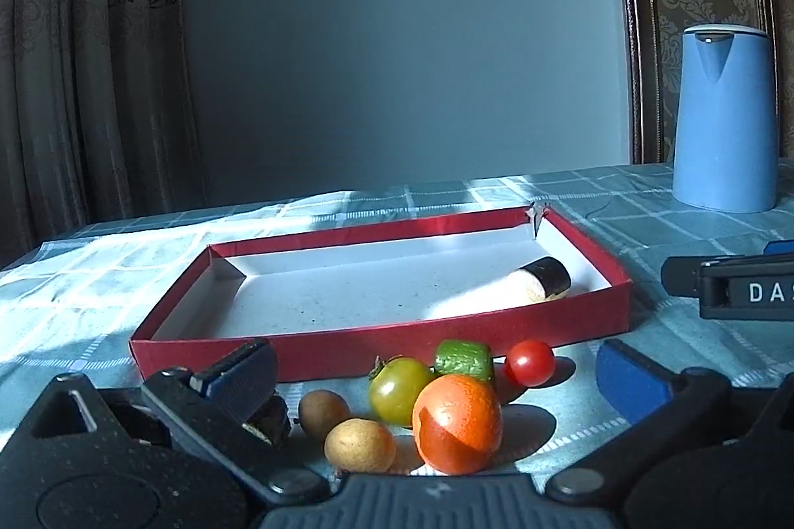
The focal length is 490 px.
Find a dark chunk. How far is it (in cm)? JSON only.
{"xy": [273, 421], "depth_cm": 19.8}
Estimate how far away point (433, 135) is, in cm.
126.0
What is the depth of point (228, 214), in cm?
66.2
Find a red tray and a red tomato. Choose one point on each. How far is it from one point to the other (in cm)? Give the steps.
Red tray: at (386, 333), depth ≈ 25.9 cm
Red tomato: at (531, 362), depth ≈ 24.6 cm
Gap in the image plane ≈ 7.8 cm
Depth gap = 25.9 − 24.6 = 1.3 cm
Straight-line distance = √(gap in the image plane² + depth gap²) = √(7.8² + 1.3²) = 7.9 cm
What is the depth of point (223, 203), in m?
1.388
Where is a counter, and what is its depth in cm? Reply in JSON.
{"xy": [61, 281], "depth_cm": 43.2}
